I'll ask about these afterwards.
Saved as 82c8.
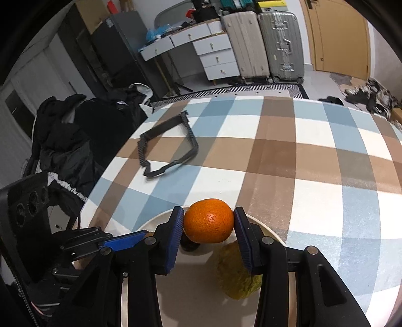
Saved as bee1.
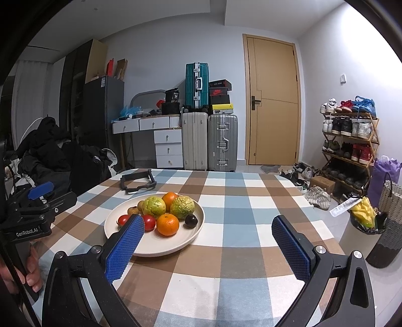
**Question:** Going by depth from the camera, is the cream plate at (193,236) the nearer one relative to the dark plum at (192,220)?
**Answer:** yes

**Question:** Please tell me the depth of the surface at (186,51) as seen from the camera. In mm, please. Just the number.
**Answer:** 1806

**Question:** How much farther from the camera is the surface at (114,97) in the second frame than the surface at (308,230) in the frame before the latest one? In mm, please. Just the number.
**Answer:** 1621

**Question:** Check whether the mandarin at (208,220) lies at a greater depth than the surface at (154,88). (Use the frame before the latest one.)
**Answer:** no

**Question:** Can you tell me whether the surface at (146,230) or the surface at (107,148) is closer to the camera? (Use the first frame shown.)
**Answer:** surface at (146,230)

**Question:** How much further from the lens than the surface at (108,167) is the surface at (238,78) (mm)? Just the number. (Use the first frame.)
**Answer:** 1017

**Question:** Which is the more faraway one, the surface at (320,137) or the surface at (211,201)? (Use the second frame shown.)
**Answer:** surface at (320,137)

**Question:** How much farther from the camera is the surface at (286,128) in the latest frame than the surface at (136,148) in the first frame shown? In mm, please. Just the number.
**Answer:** 1850

